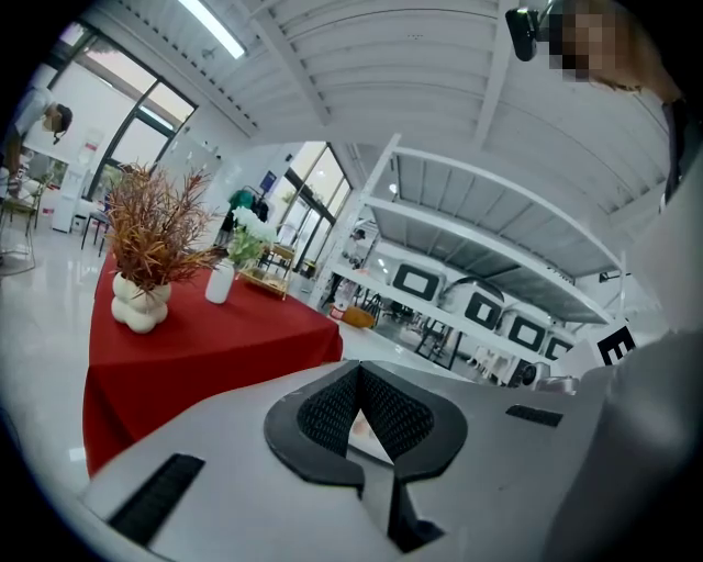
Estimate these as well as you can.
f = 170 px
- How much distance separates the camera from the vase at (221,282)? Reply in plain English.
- It's about 0.38 meters away.
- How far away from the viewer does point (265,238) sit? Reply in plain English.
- Roughly 0.42 meters from the viewpoint.
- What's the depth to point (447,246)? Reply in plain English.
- Around 1.00 meters.
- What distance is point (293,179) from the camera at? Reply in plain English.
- 4.05 meters.
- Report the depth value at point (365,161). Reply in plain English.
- Depth: 5.02 meters.
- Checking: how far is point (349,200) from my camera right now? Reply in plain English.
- About 6.61 meters from the camera.
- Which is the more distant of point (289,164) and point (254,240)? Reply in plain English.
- Point (289,164).
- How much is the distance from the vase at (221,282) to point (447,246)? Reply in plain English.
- Around 1.16 meters.
